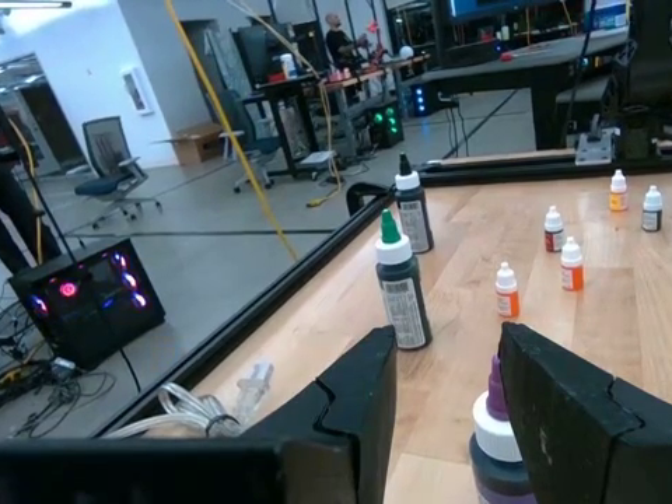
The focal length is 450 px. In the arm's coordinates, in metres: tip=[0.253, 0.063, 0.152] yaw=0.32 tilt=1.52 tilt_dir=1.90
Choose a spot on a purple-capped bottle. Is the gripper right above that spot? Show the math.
Purple-capped bottle: at (492, 413)
Where the gripper would land: below the image
Offset right in the image ≈ 0.016 m
Offset up in the image ≈ 0.075 m
Image right, in the arm's axes = (cos(yaw), sin(yaw)) = (cos(0.32), sin(0.32)) = (0.949, 0.315)
Image up, in the arm's axes = (-sin(yaw), cos(yaw)) = (-0.315, 0.949)
Move = offset right × image right + offset up × image up = 0.016 × (0.949, 0.315) + 0.075 × (-0.315, 0.949) = (-0.008, 0.076) m
Target = tip + move = (0.253, 0.063) + (-0.008, 0.076) = (0.245, 0.139) m
Length of the move = √((-0.008)² + 0.076²) = 0.076 m
Lined up (within 0.02 m)? 0.076 ≥ 0.02, so no
